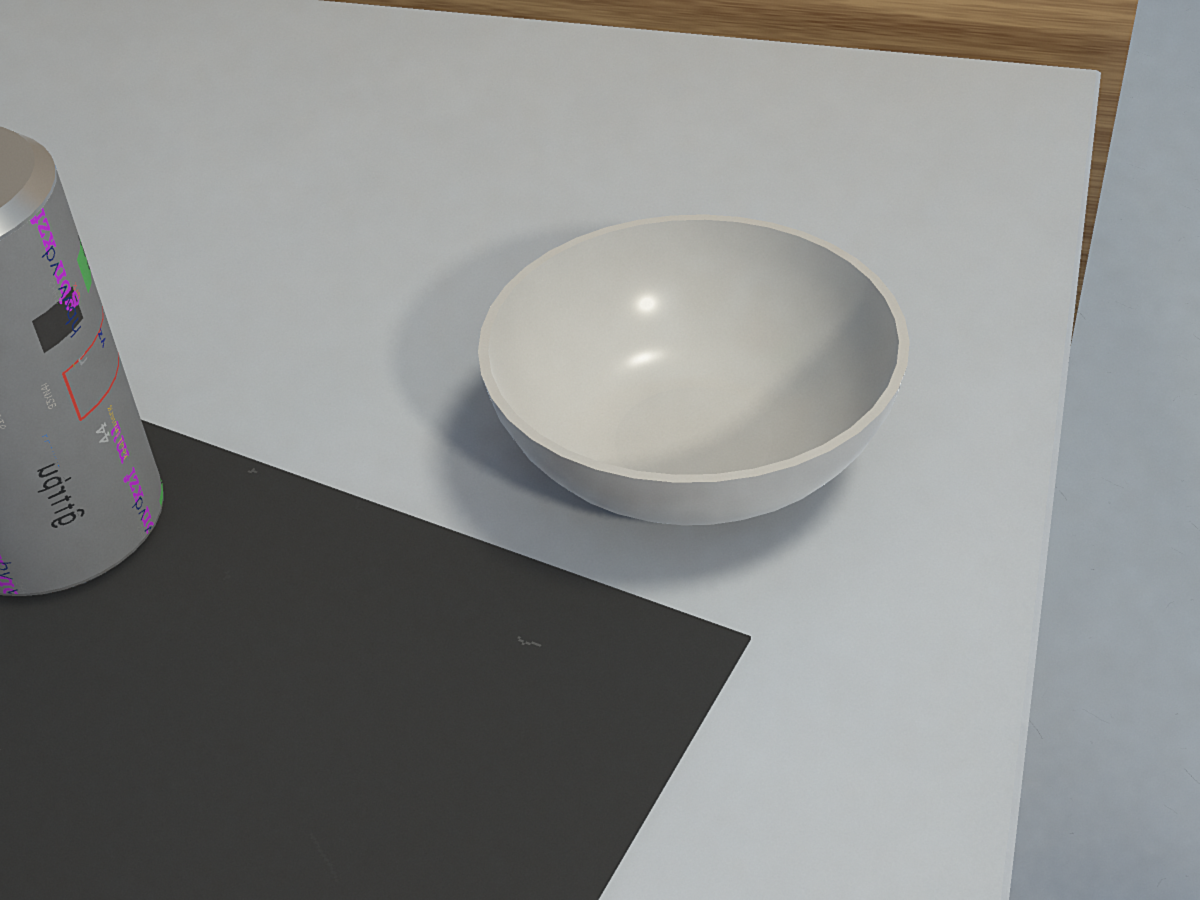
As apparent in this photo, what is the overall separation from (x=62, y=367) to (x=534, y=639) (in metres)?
0.145

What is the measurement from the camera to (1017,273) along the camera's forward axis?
21.24 inches

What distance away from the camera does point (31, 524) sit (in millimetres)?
424

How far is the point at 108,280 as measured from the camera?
565 millimetres

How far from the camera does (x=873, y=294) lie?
18.35 inches

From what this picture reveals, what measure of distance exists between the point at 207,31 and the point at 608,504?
0.396 m

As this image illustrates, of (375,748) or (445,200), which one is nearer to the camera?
(375,748)

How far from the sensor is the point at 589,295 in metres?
0.498

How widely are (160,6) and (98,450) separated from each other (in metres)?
0.376

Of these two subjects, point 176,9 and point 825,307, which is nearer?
point 825,307

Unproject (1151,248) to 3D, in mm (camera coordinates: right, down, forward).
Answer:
(670, -245, 1871)

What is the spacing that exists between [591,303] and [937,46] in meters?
0.265

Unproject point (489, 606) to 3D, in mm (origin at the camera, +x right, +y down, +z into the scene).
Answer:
(-31, 44, 435)

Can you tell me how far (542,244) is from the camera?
0.568 metres

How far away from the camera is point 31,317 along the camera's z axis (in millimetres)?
390

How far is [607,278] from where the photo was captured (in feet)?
1.637

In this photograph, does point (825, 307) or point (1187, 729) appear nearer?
point (825, 307)
